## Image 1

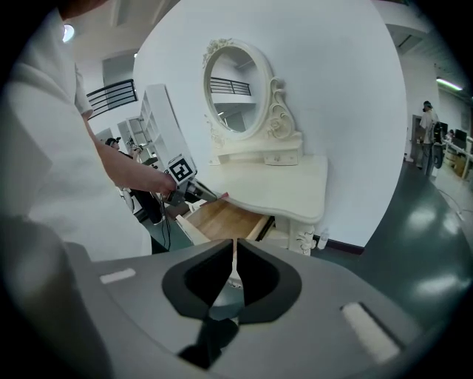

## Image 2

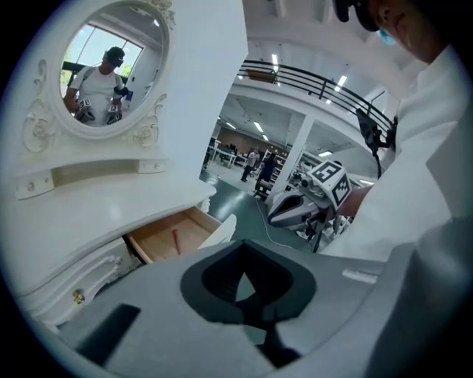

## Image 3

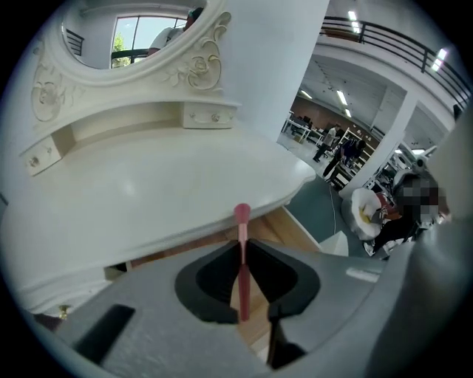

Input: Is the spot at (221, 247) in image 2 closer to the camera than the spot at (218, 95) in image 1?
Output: yep
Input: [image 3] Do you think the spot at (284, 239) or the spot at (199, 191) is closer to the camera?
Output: the spot at (199, 191)
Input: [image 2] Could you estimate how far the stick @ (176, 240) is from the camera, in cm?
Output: around 40.7 cm
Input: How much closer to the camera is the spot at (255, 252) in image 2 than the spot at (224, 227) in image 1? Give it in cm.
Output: 40.8 cm
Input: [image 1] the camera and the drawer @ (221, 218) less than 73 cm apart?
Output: yep
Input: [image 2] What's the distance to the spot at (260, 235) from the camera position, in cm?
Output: around 178.5 cm
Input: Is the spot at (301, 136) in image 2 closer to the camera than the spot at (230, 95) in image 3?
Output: nope
